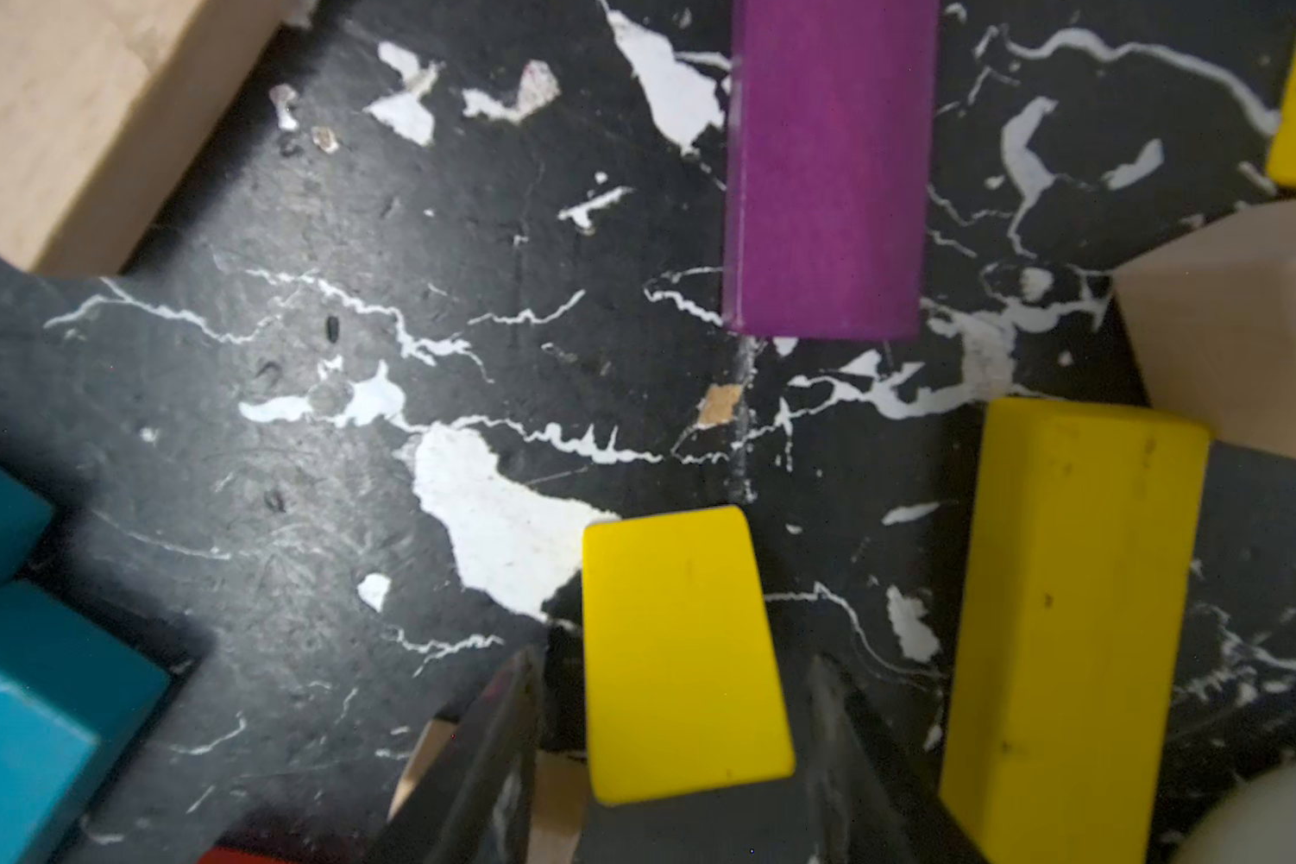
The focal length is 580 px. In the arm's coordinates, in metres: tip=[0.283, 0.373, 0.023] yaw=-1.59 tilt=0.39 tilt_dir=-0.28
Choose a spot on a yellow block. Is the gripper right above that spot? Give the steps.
Yellow block: at (682, 610)
Spot straight below the gripper: (677, 685)
Error right in the image ≈ 0.000 m
Error up in the image ≈ 0.016 m
Image right, in the arm's axes = (cos(yaw), sin(yaw)) = (cos(-1.59), sin(-1.59)) = (-0.019, -1.000)
Image up, in the arm's axes = (-sin(yaw), cos(yaw)) = (1.000, -0.019)
Move = error right * image right + error up * image up = 0.000 * (-0.019, -1.000) + 0.016 * (1.000, -0.019) = (0.016, 0.000) m
New position = tip + move = (0.283, 0.373) + (0.016, 0.000) = (0.299, 0.373) m
Length of the move = sqrt(0.016^2 + 0.000^2) = 0.016 m
Lined up (within 0.02 m)? 0.016 < 0.02, so yes
